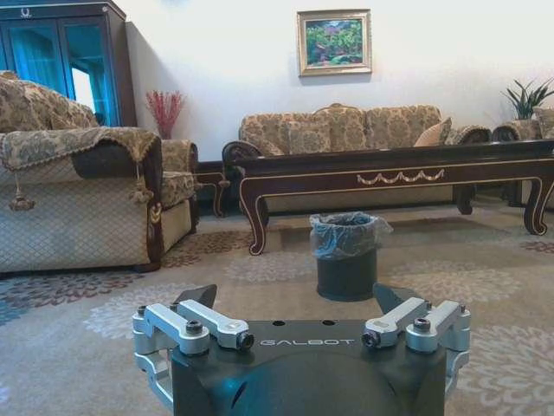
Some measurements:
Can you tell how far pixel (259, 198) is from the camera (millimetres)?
1734 millimetres
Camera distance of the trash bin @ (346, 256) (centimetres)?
115.9 centimetres
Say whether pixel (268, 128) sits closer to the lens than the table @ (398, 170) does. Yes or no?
No
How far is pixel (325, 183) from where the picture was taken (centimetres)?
177.3 centimetres
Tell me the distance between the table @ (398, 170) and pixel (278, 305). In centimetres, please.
101.6 centimetres
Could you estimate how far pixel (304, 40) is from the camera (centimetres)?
364.0 centimetres
